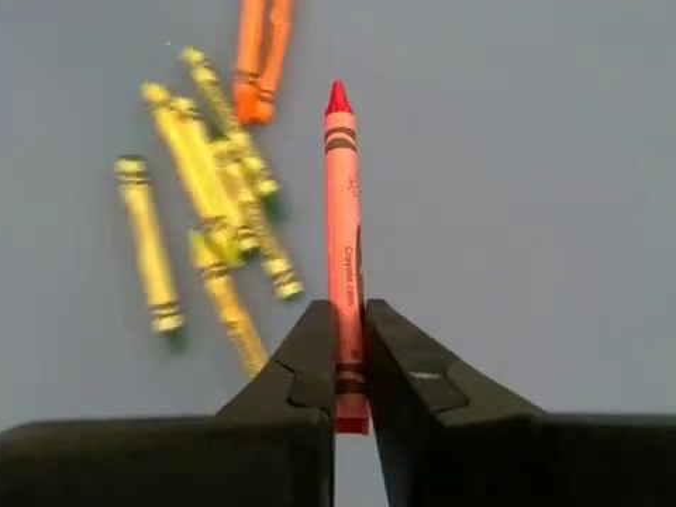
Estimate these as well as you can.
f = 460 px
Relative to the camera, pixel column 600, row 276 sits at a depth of nine inches.
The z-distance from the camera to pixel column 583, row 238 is nine inches.
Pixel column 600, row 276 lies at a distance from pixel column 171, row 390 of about eight inches.
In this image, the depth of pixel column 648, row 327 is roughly nine inches.
